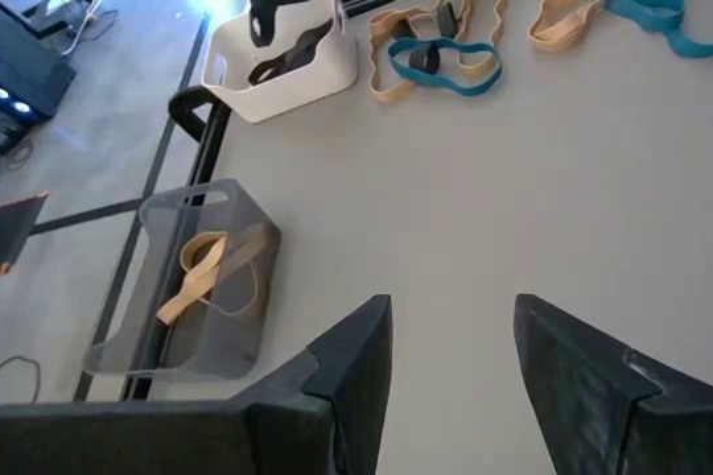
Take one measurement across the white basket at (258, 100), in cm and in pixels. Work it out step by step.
Physical size ≈ 20.1 cm
Edges: (204, 84), (345, 31)
Apparent size = √((345 - 204)² + (84 - 31)²) = 151 px
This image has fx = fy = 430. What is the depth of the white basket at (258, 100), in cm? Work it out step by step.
Depth = focal length × physical size / apparent size = 430 × 20.1 / 151 = 57.2 cm
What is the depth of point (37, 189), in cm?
242.7
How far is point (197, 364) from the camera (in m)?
0.368
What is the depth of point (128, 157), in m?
2.259
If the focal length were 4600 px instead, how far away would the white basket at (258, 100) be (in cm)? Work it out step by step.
Depth = focal length × physical size / apparent size = 4600 × 20.1 / 151 = 612.3 cm
